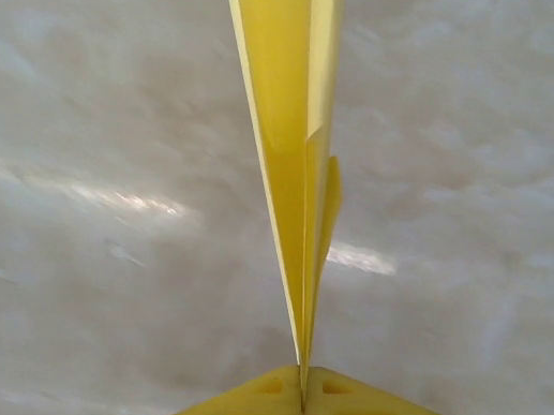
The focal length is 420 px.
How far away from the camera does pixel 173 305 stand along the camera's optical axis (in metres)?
0.193

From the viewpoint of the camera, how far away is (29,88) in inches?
7.42

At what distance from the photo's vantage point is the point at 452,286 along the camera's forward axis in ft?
0.682

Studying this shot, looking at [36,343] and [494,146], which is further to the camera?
[494,146]

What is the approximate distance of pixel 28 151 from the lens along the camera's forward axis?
0.617 feet

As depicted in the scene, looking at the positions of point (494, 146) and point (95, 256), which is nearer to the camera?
point (95, 256)

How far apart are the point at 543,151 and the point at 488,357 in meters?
0.111

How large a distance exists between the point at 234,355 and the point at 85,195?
99 millimetres

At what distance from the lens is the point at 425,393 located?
206 mm

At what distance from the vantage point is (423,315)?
206 millimetres

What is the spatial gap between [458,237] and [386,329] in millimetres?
59

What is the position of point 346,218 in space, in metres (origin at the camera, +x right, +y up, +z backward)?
(0.034, -0.005, -0.202)

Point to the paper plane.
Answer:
(288, 118)

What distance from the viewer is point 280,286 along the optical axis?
199mm

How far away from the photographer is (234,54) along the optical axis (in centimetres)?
19.8

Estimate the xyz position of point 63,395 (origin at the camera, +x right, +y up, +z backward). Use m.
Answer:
(-0.096, -0.084, -0.188)

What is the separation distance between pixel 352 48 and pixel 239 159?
7.6 centimetres
